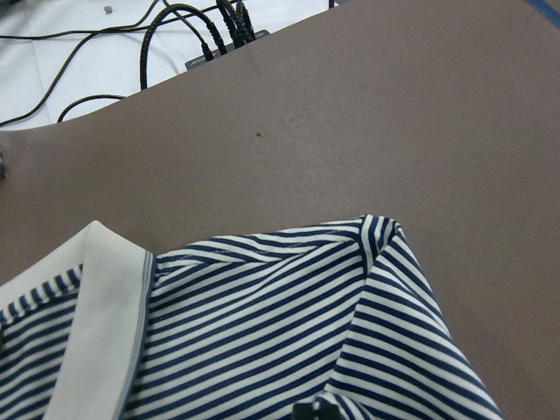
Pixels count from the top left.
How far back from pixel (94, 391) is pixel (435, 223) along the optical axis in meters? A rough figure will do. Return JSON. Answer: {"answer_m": 0.03}
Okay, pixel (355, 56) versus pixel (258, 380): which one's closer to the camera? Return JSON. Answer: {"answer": "pixel (258, 380)"}
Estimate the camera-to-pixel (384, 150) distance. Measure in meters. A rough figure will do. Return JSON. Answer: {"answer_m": 0.24}
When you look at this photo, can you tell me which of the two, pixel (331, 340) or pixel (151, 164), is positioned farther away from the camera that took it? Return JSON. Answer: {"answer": "pixel (151, 164)"}
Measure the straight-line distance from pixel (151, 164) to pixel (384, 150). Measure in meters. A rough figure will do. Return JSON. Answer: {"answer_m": 0.15}
